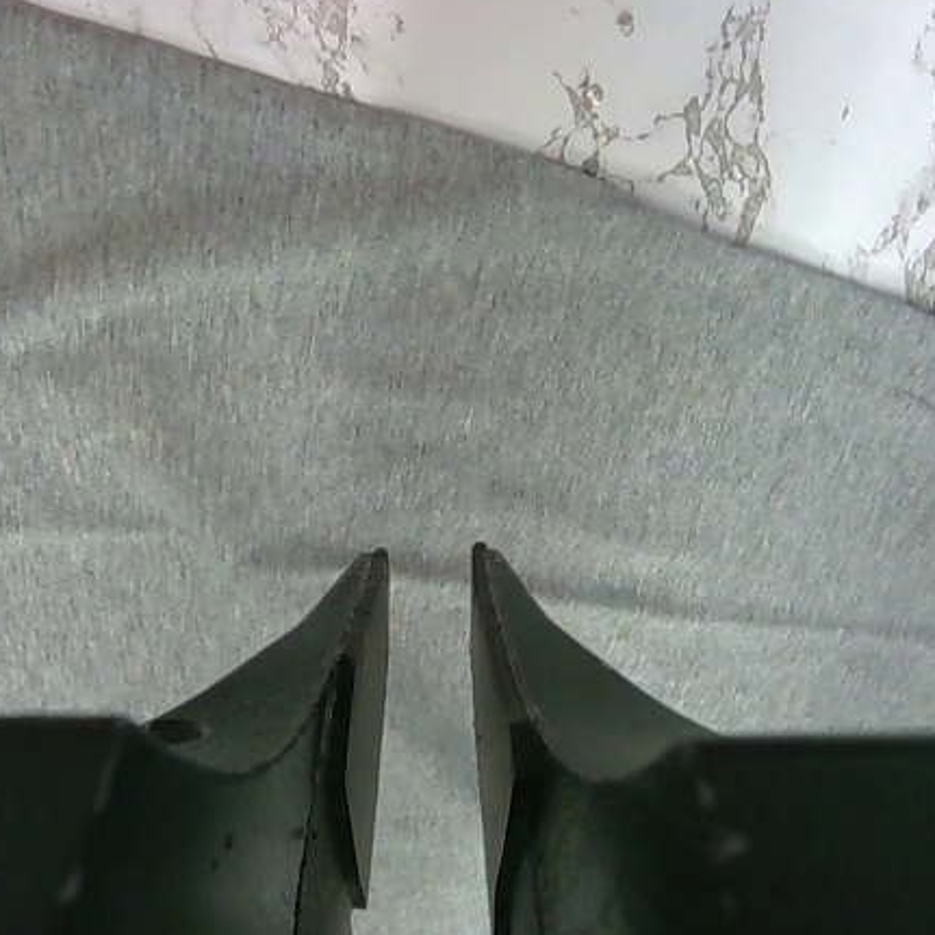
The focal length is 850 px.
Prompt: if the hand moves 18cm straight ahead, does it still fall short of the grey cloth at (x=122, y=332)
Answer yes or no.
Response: no

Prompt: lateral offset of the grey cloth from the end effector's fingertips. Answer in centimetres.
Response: left 7.8cm

